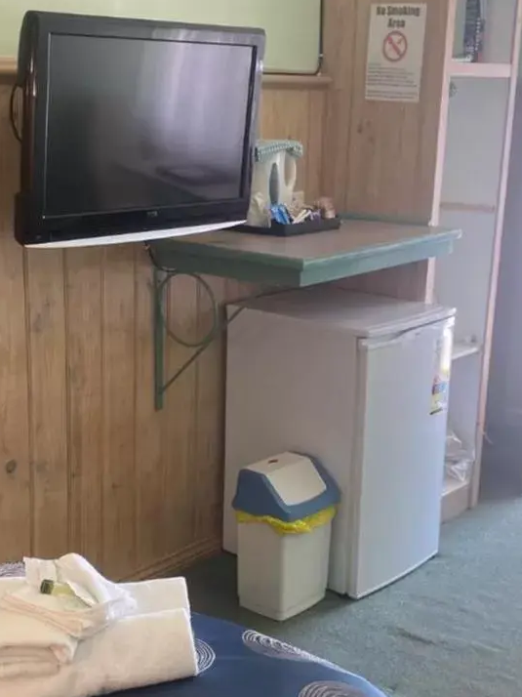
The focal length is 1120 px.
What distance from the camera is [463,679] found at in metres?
2.66

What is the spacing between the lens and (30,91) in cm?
210

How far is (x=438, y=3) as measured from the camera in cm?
311

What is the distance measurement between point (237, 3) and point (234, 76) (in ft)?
1.52

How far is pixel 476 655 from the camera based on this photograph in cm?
277

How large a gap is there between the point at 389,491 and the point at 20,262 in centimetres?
119

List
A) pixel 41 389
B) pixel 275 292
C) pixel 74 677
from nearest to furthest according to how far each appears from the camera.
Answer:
pixel 74 677
pixel 41 389
pixel 275 292

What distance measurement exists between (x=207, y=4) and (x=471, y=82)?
1.09 meters

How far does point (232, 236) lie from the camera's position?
286 centimetres

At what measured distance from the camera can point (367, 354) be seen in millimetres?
2844

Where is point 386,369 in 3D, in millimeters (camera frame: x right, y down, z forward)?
(329, 56, 2921)

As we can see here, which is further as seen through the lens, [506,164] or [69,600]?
[506,164]

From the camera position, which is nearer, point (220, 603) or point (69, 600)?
point (69, 600)

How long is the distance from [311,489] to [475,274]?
1.16m

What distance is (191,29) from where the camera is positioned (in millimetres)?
2442

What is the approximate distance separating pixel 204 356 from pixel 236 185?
1.93ft

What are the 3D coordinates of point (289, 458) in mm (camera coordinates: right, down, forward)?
(75, 291, 2941)

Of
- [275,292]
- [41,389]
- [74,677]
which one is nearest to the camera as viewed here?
[74,677]

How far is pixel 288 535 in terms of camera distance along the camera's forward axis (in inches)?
111

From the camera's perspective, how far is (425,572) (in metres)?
3.23

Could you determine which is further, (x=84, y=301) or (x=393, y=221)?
(x=393, y=221)

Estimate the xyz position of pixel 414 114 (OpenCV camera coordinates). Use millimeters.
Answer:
(439, -669, 3218)

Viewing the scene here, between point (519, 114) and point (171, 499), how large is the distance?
2140mm
